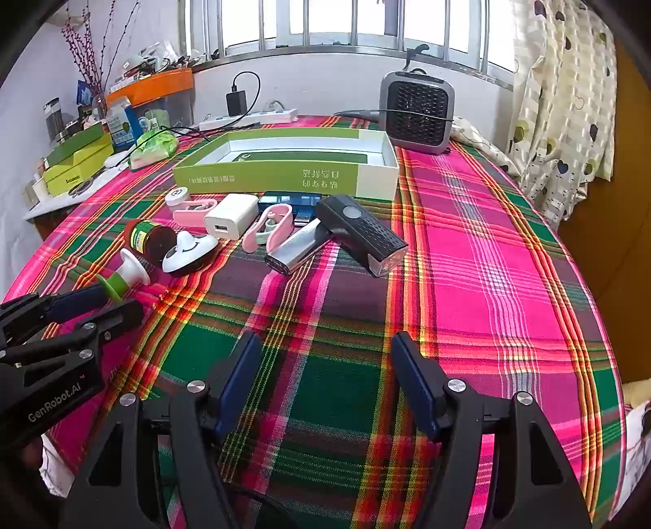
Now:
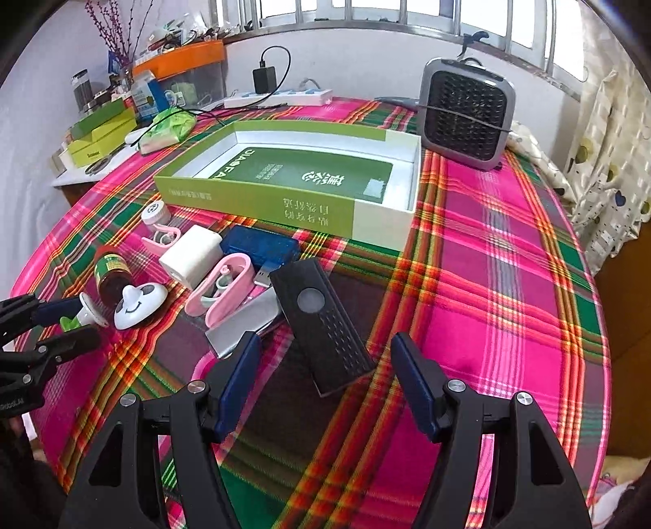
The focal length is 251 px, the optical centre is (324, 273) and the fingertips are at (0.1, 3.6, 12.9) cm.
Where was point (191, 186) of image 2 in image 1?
[214, 172]
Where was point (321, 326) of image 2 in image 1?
[365, 223]
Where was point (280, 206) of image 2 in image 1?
[300, 176]
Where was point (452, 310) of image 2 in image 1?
[439, 227]
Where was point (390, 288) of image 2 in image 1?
[394, 219]
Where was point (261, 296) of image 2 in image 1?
[304, 228]
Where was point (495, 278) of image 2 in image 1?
[462, 211]
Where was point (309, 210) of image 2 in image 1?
[323, 176]
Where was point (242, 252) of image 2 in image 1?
[282, 203]
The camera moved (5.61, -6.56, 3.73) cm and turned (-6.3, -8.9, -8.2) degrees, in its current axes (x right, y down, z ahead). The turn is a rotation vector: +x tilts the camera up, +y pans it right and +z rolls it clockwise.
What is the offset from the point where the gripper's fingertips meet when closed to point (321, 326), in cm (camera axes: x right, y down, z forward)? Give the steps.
In image 1: (365, 223)
Lens distortion: small
With the camera's turn undone = (365, 223) rotated by (6.3, 8.9, 8.2) degrees = (417, 201)
Shift in y = 201 − 326 = -125 px
Pixels from centre = 201 − 273 = -72 px
Depth = (focal length × move down − pixels from centre × move ahead) / shift = (251 × (-6.56) − (-72) × 3.73) / (-125) = (-1646.56 − (-268.56)) / (-125) = -1378 / (-125) = 11.0 cm
Right of the camera = (x − centre x) × depth / focal length = (321 − 324) × 11.0 / 251 = -0.1 cm
Down from the camera = (y − centre y) × depth / focal length = (326 − 273) × 11.0 / 251 = 2.3 cm
From the fingertips = (right, down, depth) − fingertips = (-0.1, 2.3, 11.0) − (0.1, 3.6, 12.9) = (-0.2, -1.3, -1.9) cm
Between the fingers? maybe
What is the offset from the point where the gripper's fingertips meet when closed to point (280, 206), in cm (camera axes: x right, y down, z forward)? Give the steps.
In image 1: (300, 176)
Lens distortion: small
With the camera's turn undone = (300, 176) rotated by (6.3, 8.9, 8.2) degrees = (356, 143)
Shift in x = 356 − 280 = 76 px
Pixels from centre = 356 − 324 = 32 px
Depth = (focal length × move right − pixels from centre × move ahead) / shift = (251 × 5.61 − 32 × 3.73) / 76 = (1408.11 − 119.36) / 76 = 1288.75 / 76 = 17.0 cm
Right of the camera ≈ -3.0 cm
Down from the camera ≈ -4.7 cm
From the fingertips = (right, down, depth) − fingertips = (-3.0, -4.7, 17.0) − (0.1, 3.6, 12.9) = (-3.1, -8.3, 4.1) cm
Between the fingers? no
